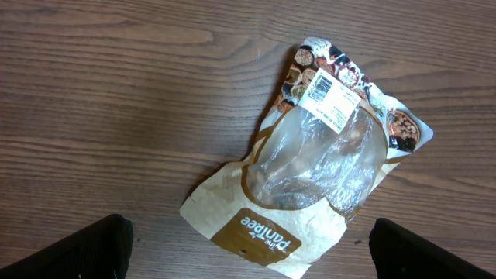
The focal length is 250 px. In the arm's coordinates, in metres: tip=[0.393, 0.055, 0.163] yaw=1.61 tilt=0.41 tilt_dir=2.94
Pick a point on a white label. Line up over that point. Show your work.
White label: pixel (329, 100)
Going straight down, the gripper lands at: (232, 164)
Gap right in the picture ~ 0.082 m
Gap up in the picture ~ 0.062 m
Picture right, in the arm's axes = (cos(yaw), sin(yaw)) = (cos(1.61), sin(1.61)) = (-0.039, 0.999)
Picture up, in the arm's axes = (-sin(yaw), cos(yaw)) = (-0.999, -0.039)
Move = gap right * picture right + gap up * picture up = 0.082 * (-0.039, 0.999) + 0.062 * (-0.999, -0.039) = (-0.065, 0.080) m
Target = tip + move = (0.393, 0.055) + (-0.065, 0.080) = (0.328, 0.135) m
Distance to move = sqrt((-0.065)**2 + 0.080**2) = 0.103 m
Lined up before moving (within 0.02 m)? 0.103 >= 0.02, so no
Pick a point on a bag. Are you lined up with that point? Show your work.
Bag: pixel (273, 208)
Going straight down, the gripper lands at: (232, 164)
Gap right in the picture ~ 0.035 m
Gap up in the picture ~ -0.032 m
Picture right, in the arm's axes = (cos(yaw), sin(yaw)) = (cos(1.61), sin(1.61)) = (-0.039, 0.999)
Picture up, in the arm's axes = (-sin(yaw), cos(yaw)) = (-0.999, -0.039)
Move = gap right * picture right + gap up * picture up = 0.035 * (-0.039, 0.999) + (-0.032) * (-0.999, -0.039) = (0.031, 0.036) m
Target = tip + move = (0.393, 0.055) + (0.031, 0.036) = (0.424, 0.091) m
Distance to move = sqrt(0.031**2 + 0.036**2) = 0.048 m
Lined up (within 0.02 m)? 0.048 >= 0.02, so no
